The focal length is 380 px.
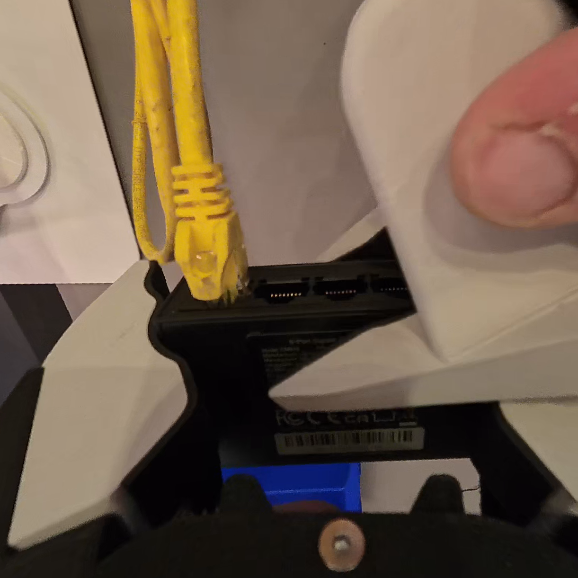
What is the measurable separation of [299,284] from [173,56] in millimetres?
55

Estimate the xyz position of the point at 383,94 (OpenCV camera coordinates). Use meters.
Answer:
(0.011, -0.022, 0.041)

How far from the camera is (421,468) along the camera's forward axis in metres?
0.47

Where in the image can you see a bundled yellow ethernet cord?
[175, 62]

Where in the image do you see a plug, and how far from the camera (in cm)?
(209, 258), 8.7 cm

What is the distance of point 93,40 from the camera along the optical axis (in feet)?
0.85

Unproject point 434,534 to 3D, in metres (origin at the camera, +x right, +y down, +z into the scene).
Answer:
(0.020, 0.032, 0.048)

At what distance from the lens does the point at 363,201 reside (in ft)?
0.97

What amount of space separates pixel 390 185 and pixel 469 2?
0.02 meters

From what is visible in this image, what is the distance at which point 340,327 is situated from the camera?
8.4 centimetres

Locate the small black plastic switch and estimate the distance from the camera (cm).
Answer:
(234, 327), 8.8 cm

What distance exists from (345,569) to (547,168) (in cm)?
5.2

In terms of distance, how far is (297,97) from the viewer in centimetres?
26.3

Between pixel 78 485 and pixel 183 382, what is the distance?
0.073 feet

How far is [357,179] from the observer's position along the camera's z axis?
288 millimetres

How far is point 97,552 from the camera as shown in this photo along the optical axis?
2.27 inches

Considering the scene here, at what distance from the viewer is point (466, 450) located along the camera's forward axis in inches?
3.78
